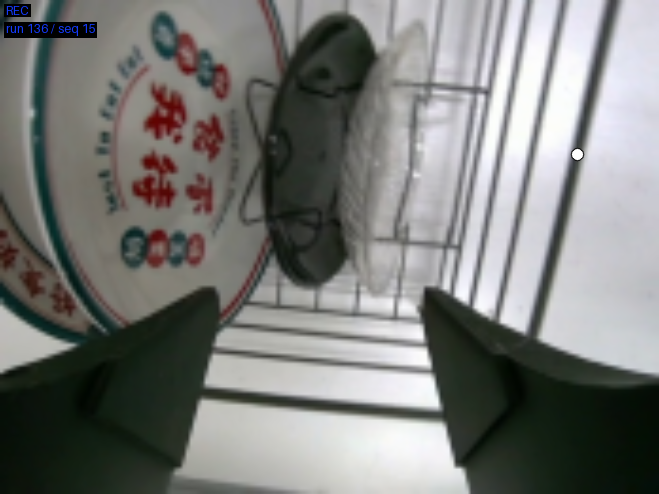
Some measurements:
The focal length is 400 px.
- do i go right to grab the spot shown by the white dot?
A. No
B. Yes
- B. Yes
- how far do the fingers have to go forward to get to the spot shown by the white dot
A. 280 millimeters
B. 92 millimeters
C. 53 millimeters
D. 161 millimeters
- D. 161 millimeters
